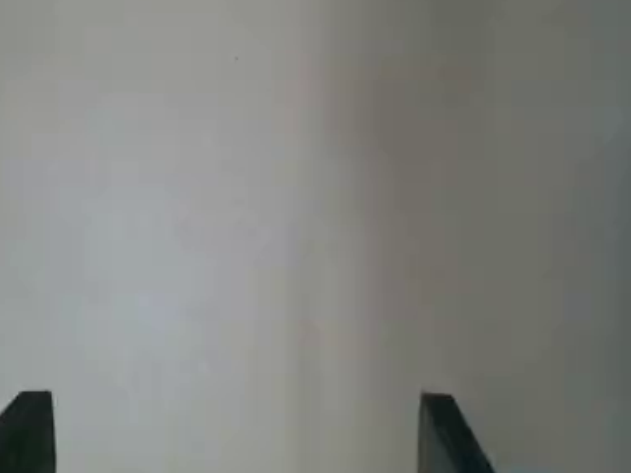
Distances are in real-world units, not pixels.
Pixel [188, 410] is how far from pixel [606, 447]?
40.0 centimetres.
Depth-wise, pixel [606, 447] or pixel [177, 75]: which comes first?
Pixel [177, 75].
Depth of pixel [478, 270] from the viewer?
60.3 centimetres.
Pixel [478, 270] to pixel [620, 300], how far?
13.6 centimetres.
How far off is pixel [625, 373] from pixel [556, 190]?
19.0 centimetres.
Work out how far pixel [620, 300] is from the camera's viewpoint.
61.8 centimetres.
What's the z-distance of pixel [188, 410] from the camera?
61.4 centimetres.
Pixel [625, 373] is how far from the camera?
63.3 centimetres.
